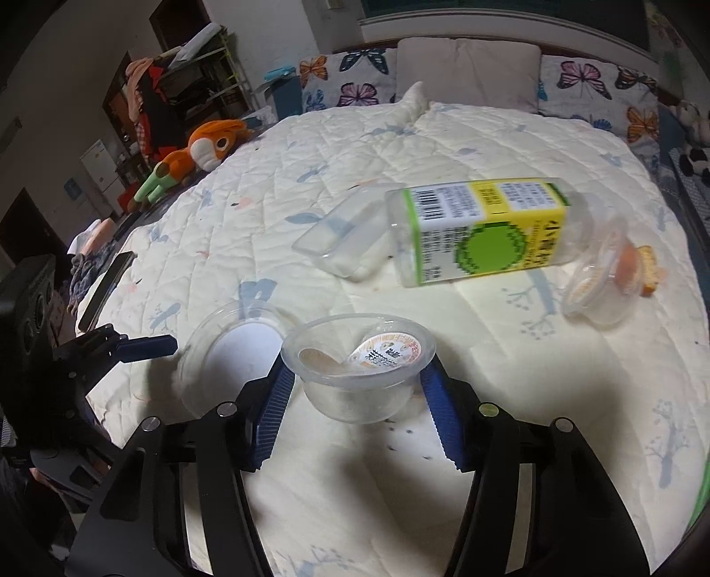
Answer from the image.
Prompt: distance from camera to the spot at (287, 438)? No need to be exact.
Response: The camera is 14 cm from the spot at (287, 438).

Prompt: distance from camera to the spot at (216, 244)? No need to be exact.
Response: The camera is 29 cm from the spot at (216, 244).

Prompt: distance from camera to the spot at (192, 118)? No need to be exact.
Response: The camera is 143 cm from the spot at (192, 118).

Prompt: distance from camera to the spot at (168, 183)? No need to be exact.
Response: The camera is 48 cm from the spot at (168, 183).

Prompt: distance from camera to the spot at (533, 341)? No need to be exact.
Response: The camera is 14 cm from the spot at (533, 341).

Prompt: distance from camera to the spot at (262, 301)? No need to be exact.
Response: The camera is 21 cm from the spot at (262, 301).

